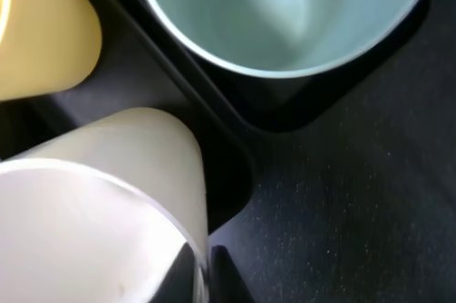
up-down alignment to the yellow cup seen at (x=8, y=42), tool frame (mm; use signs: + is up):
67
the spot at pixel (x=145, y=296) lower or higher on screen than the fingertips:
lower
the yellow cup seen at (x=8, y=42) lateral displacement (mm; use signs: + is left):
49
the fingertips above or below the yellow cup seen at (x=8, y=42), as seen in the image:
below
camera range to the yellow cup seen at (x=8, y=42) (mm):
74
